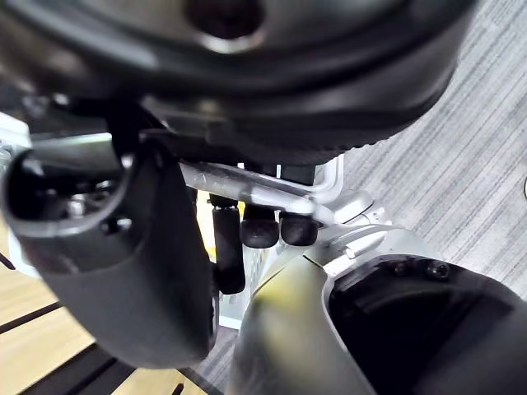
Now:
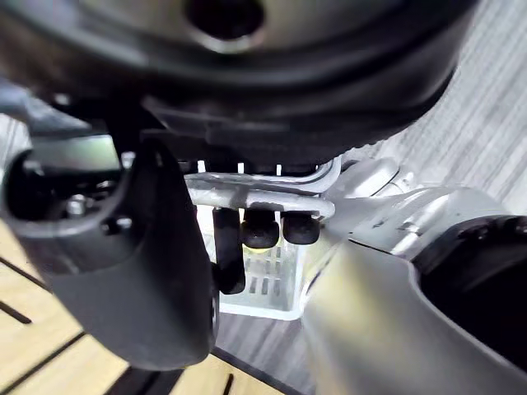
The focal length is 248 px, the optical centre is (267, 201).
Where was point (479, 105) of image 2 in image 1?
[459, 158]
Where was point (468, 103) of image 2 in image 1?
[448, 154]
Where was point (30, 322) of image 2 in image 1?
out of view
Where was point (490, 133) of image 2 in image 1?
[465, 185]
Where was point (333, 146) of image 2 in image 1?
on the gripper
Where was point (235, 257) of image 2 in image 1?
on the gripper
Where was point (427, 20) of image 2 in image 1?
on the gripper
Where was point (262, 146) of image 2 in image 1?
on the gripper
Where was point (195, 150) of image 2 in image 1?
on the gripper
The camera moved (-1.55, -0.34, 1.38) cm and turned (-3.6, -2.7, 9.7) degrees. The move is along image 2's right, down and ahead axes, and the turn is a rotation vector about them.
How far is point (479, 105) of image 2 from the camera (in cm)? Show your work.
Match in image 1: (459, 158)
Lens distortion: small
Without the rotation = (459, 158) rotated by (3.6, 2.7, -9.7) degrees = (470, 105)
Disparity in x = 470 - 479 = -9 px, too small to triangulate
Depth by eye ≈ 59.5 cm
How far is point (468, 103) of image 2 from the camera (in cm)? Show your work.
Match in image 1: (448, 154)
Lens distortion: small
Without the rotation = (448, 154) rotated by (3.6, 2.7, -9.7) degrees = (457, 103)
Disparity in x = 457 - 468 = -11 px
Pixels from centre = 457 - 267 = 190 px
Depth = (focal length · move right - pixels from centre · move ahead) / disparity = (248 · (-1.55) - 190 · 1.38) / (-11) = (-384.4 - 262.2) / (-11) = -646.6 / (-11) = 58.8 cm
